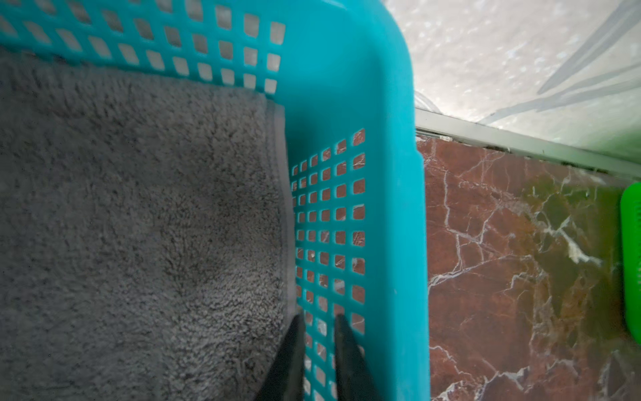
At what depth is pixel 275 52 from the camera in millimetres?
106

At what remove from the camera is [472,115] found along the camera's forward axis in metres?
0.263

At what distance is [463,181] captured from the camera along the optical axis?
234 millimetres

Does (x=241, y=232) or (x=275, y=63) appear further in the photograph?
(x=241, y=232)

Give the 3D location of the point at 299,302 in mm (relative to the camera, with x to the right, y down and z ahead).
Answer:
(-12, 61, 142)

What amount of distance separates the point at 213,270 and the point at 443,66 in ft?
0.763

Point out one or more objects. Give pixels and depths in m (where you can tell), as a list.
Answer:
- teal basket (381,173)
- dark grey towel (138,208): 0.117 m

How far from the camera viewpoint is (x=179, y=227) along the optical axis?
0.122 meters

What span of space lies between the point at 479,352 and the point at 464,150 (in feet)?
0.615

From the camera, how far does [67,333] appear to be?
0.346ft

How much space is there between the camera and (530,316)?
0.791 feet

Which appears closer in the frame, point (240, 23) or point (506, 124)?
point (240, 23)

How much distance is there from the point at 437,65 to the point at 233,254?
0.706ft

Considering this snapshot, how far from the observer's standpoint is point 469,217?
0.231m

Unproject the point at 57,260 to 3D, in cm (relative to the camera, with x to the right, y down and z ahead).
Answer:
(-12.3, 2.7, 10.6)

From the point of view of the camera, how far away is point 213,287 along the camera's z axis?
0.126 metres

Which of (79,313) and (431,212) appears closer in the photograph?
(79,313)

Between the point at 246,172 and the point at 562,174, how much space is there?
1.254 ft
